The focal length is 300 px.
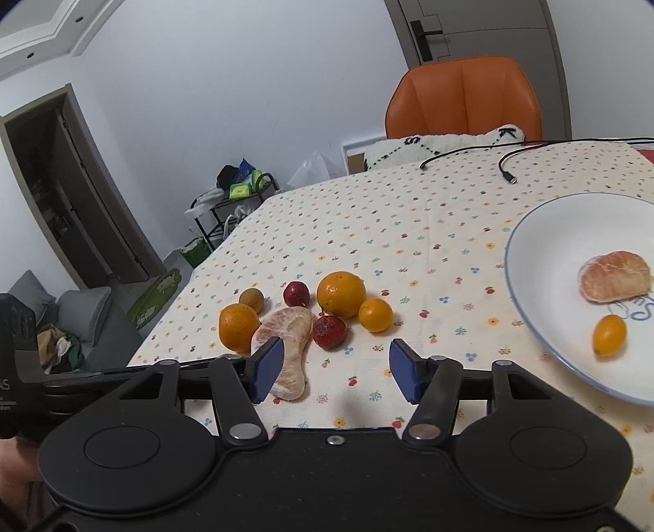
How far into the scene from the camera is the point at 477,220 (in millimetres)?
295

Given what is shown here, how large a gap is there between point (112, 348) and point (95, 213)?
72.71 inches

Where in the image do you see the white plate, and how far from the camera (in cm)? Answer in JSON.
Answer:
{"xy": [510, 254], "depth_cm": 18.5}

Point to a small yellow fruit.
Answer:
(609,334)

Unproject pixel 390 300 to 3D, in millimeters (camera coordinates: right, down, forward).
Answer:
(44, 25, 250)

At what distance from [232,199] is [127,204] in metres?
1.276

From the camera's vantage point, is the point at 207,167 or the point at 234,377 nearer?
the point at 234,377

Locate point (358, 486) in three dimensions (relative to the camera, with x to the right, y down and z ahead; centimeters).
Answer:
(0.4, 3.7, 4.2)

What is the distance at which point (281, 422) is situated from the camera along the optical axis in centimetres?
18.8

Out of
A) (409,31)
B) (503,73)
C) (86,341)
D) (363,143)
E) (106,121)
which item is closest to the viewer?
(503,73)

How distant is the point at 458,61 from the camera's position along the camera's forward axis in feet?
2.387

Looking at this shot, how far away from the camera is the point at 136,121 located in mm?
1831

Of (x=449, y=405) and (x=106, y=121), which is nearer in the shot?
(x=449, y=405)

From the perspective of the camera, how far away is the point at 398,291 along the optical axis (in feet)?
0.836

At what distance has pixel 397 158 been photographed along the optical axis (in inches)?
31.48

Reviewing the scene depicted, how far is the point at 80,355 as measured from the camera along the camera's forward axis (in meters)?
1.043

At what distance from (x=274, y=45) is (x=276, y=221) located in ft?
5.031

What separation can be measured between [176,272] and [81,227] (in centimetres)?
149.8

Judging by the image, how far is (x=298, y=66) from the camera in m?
1.444
